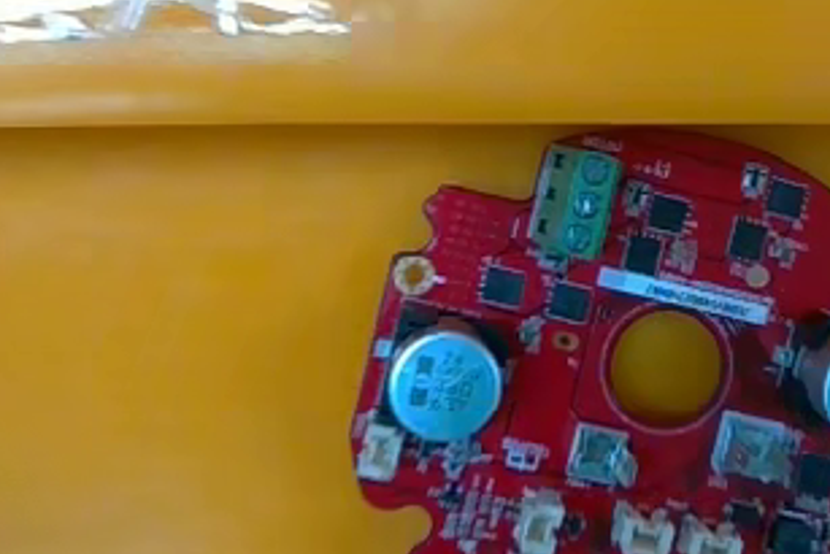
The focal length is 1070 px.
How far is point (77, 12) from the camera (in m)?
0.10
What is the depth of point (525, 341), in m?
0.17
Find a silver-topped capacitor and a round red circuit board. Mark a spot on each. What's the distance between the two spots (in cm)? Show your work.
Silver-topped capacitor: pixel (444, 379), depth ≈ 15.0 cm
Round red circuit board: pixel (542, 517), depth ≈ 16.4 cm
Gap across the image ≈ 2.7 cm
Depth gap = 16.4 - 15.0 = 1.4 cm
Straight-line distance = √(gap across the image² + depth gap²) = √(2.7² + 1.4²) = 3.0 cm
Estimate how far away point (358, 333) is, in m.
0.17
